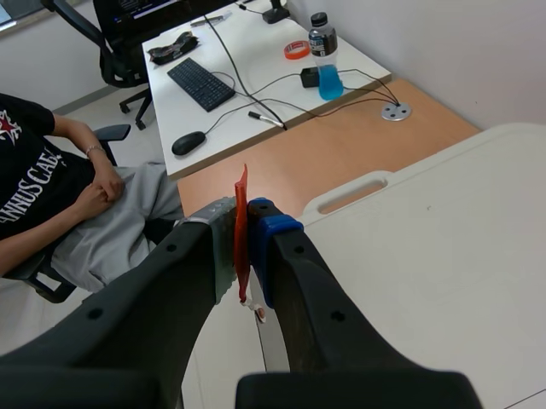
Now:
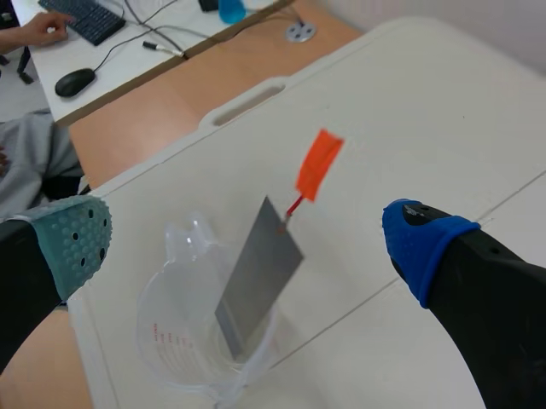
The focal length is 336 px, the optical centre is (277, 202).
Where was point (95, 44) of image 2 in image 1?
[208, 111]
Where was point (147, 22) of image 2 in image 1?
[254, 95]
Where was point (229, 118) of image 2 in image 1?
[333, 207]
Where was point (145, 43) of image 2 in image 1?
[250, 113]
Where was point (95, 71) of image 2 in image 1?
[205, 134]
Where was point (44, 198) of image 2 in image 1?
[144, 239]
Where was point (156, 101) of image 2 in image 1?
[255, 167]
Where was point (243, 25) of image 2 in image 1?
[340, 103]
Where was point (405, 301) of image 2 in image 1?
out of view
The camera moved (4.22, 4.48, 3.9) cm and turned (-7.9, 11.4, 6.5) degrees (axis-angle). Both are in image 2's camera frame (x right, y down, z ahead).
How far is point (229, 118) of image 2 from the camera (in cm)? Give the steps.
In image 1: (333, 207)
Lens distortion: small
Without the rotation = (333, 207) rotated by (7.9, -11.4, -6.5) degrees = (263, 158)
Parallax in y = 158 - 118 = 40 px
Pixels from centre = 158 - 202 = -44 px
Depth = (focal length · move down - pixels from centre · move ahead) / parallax = (336 · 4.48 - (-44) · 3.9) / 40 = (1505.28 - (-171.6)) / 40 = 1676.88 / 40 = 41.9 cm
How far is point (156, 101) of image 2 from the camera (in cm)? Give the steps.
In image 1: (255, 167)
Lens distortion: small
Without the rotation = (255, 167) rotated by (7.9, -11.4, -6.5) degrees = (178, 124)
Parallax in y = 124 - 101 = 23 px
Pixels from centre = 124 - 202 = -78 px
Depth = (focal length · move down - pixels from centre · move ahead) / parallax = (336 · 4.48 - (-78) · 3.9) / 23 = (1505.28 - (-304.2)) / 23 = 1809.48 / 23 = 78.7 cm
